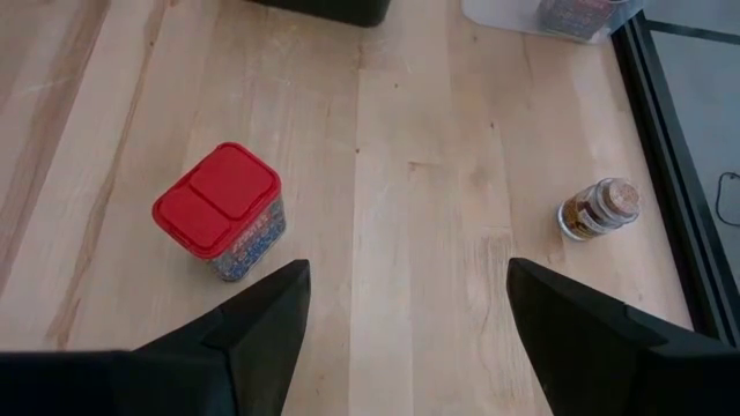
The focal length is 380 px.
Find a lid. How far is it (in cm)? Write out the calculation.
Location: (204, 212)
Endpoints: (177, 239), (258, 158)
Size in the image = sqrt((258 - 177)^2 + (239 - 158)^2) = 115 px
Physical size ≈ 6.4 cm
Depth = focal length * physical size / size in the image = 380 * 6.4 / 115 = 21.1 cm
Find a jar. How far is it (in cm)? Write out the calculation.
Location: (602, 208)
Endpoints: (588, 188), (610, 232)
Size in the image = sqrt((610 - 588)^2 + (232 - 188)^2) = 49 px
Physical size ≈ 3.9 cm
Depth = focal length * physical size / size in the image = 380 * 3.9 / 49 = 30.2 cm
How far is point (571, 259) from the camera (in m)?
0.33
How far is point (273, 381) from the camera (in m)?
0.08
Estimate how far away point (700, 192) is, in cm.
36.0
